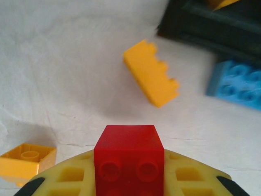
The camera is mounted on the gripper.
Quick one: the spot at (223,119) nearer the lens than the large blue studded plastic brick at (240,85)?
no
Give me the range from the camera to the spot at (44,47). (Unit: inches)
5.7 inches
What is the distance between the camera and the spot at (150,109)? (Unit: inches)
5.9 inches
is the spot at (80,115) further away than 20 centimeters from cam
no
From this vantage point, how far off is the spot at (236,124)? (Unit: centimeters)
15.5 centimeters
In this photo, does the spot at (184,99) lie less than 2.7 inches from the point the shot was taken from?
no
